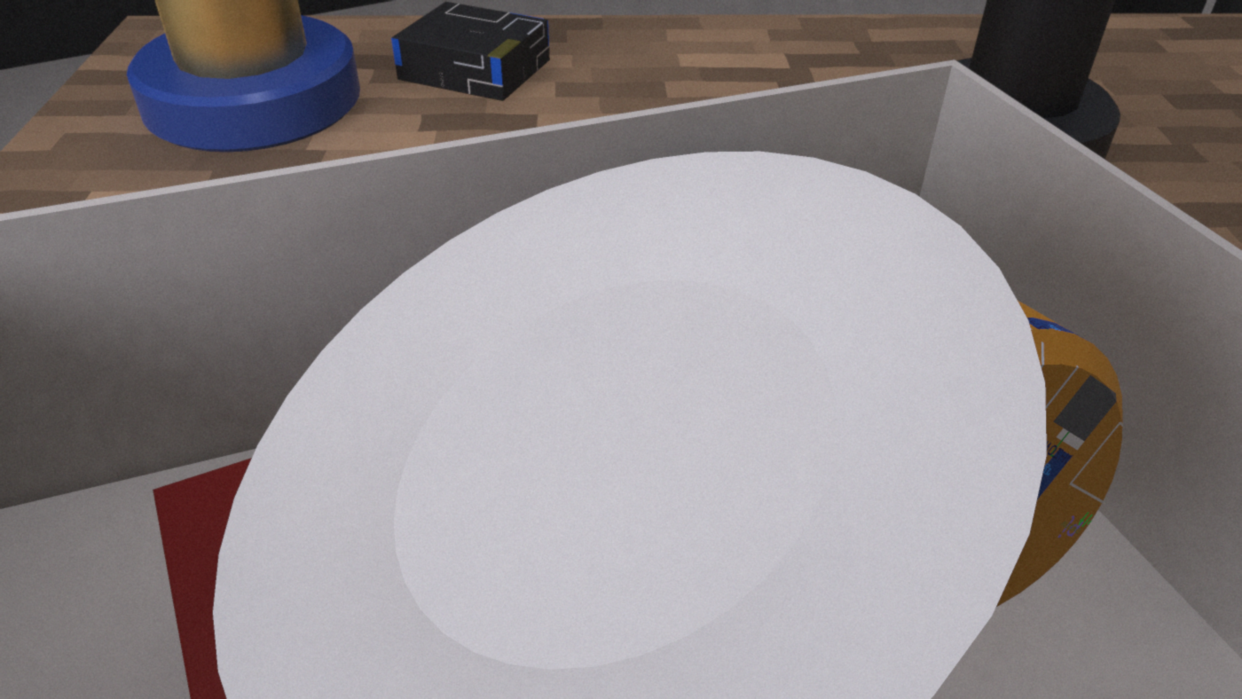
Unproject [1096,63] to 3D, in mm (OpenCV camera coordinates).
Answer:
(336, -202, 671)

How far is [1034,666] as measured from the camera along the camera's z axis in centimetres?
30.8

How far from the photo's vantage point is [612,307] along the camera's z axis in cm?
26.8

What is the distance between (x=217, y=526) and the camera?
0.270m

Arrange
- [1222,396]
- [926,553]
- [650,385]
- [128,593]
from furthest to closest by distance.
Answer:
[128,593] > [1222,396] > [650,385] > [926,553]

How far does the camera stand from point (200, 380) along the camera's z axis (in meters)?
0.348

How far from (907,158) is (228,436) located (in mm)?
300

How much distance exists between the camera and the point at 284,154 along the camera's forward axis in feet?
1.840

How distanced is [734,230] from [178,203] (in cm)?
17.8

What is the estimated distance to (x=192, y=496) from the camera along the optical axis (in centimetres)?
27.8

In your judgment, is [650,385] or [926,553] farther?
[650,385]

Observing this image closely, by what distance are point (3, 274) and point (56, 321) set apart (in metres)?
0.022

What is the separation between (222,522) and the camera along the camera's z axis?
0.888 ft

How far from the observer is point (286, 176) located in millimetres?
311

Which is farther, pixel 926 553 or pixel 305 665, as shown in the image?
pixel 305 665

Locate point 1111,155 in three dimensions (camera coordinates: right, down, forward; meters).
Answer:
(0.295, -0.116, 0.570)

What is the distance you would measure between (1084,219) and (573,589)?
0.234 metres

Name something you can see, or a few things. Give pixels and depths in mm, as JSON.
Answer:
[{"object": "box", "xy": [472, 50], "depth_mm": 604}]
